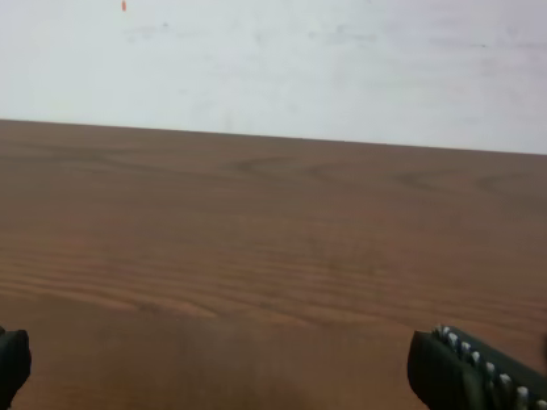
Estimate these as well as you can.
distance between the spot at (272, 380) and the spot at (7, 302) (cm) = 20.9
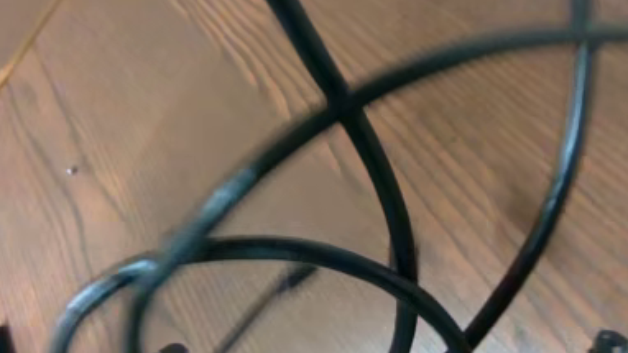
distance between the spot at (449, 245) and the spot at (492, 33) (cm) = 14.7
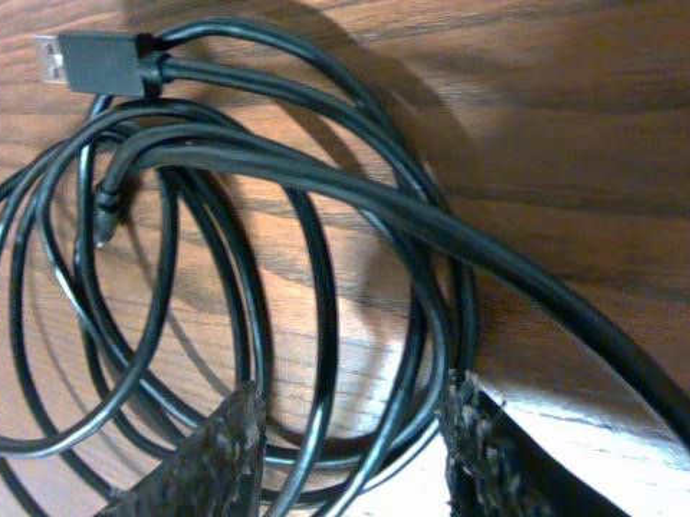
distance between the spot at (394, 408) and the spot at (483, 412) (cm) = 3.8
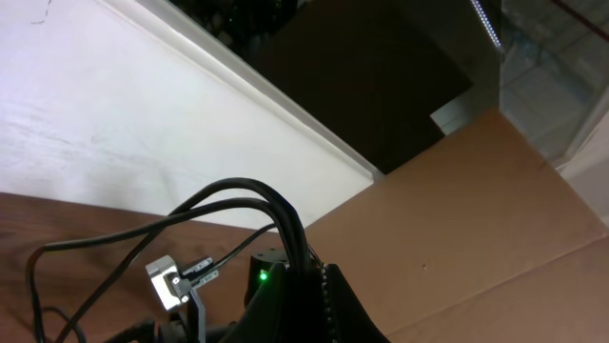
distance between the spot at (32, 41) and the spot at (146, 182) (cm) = 29.7
